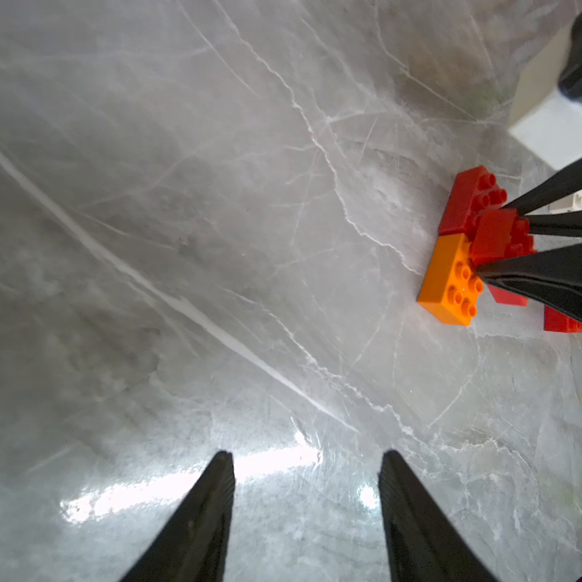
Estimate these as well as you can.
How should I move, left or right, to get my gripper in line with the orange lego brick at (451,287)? right
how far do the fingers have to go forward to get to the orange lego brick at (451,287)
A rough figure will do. 12 centimeters
